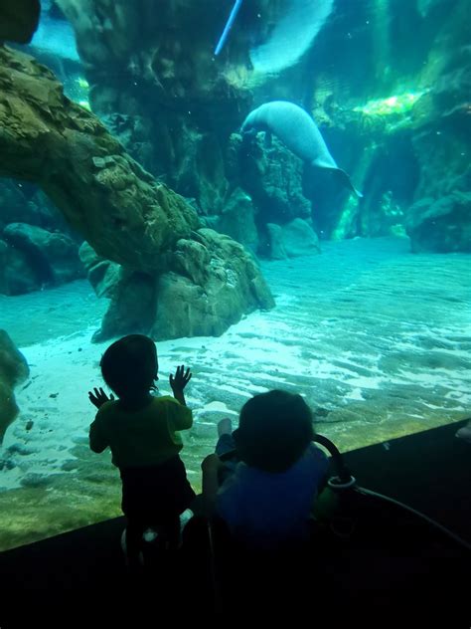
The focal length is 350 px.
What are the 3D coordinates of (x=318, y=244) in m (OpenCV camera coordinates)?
(3.94, -3.32, 16.75)

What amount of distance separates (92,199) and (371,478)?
16.8 ft

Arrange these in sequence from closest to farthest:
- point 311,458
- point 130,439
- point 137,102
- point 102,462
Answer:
point 311,458, point 130,439, point 102,462, point 137,102

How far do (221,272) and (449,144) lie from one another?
14918 mm

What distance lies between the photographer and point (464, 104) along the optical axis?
14.9 m

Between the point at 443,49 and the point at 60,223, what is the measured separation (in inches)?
755

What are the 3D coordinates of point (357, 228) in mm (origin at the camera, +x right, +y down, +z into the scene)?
(7281, -5141, 21125)

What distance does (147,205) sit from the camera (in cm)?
603

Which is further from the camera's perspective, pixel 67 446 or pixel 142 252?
pixel 142 252

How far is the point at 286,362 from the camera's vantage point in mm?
5223

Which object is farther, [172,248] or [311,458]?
[172,248]

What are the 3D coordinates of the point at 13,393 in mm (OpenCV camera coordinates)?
(-2822, 1004, 4488)

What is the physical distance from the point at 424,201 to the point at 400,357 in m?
13.3

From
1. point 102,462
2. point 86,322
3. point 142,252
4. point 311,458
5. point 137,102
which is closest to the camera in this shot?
point 311,458

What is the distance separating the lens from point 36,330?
806 centimetres

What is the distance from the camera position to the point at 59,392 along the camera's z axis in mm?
4629

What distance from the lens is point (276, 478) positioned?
1347mm

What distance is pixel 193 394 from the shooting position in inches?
172

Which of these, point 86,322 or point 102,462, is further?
point 86,322

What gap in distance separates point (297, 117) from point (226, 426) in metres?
13.5

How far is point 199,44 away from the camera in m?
9.83

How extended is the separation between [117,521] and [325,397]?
106 inches

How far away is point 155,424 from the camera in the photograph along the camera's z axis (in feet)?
6.03
